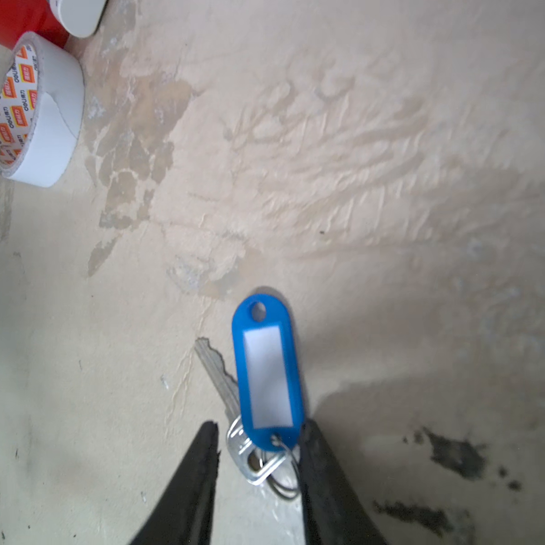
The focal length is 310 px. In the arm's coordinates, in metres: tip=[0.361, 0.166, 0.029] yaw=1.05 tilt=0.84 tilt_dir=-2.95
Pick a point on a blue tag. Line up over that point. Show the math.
Blue tag: at (266, 373)
Going straight down, the gripper lands at: (268, 436)
Offset right in the picture ≈ -0.001 m
Offset up in the picture ≈ 0.019 m
Picture right, in the arm's axes = (cos(yaw), sin(yaw)) = (cos(1.05), sin(1.05)) = (0.498, 0.867)
Picture up, in the arm's axes = (-sin(yaw), cos(yaw)) = (-0.867, 0.498)
Move = offset right × picture right + offset up × picture up = -0.001 × (0.498, 0.867) + 0.019 × (-0.867, 0.498) = (-0.017, 0.009) m
New position = tip + move = (0.361, 0.166) + (-0.017, 0.009) = (0.344, 0.175) m
Distance to move = √((-0.017)² + 0.009²) = 0.019 m
Lined up to begin with (within 0.02 m)? 0.019 < 0.02, so yes
